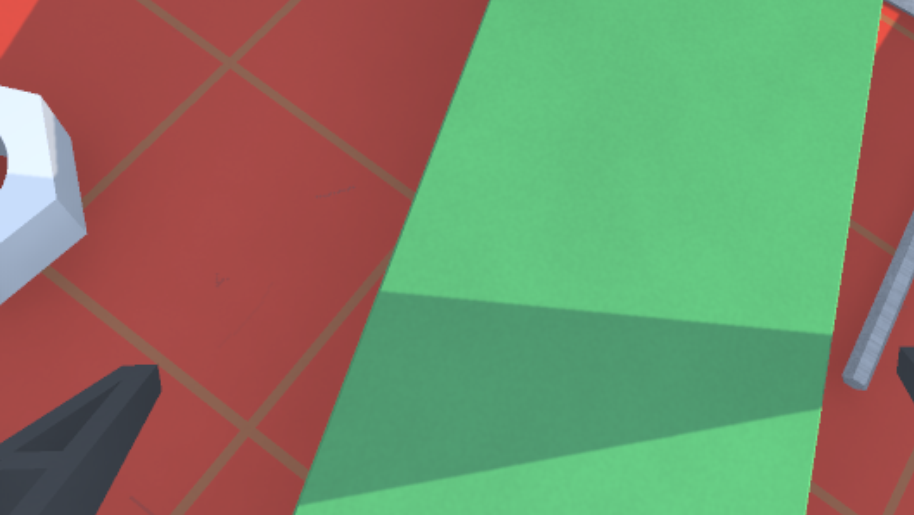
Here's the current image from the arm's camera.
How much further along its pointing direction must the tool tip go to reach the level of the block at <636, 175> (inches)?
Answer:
0.5
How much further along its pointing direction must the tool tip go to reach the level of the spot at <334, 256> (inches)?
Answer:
1.7
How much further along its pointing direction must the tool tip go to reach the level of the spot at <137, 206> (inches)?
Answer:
1.7
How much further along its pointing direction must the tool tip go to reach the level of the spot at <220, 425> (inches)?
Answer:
0.8
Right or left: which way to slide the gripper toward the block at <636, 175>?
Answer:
right
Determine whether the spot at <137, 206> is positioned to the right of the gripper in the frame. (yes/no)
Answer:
no
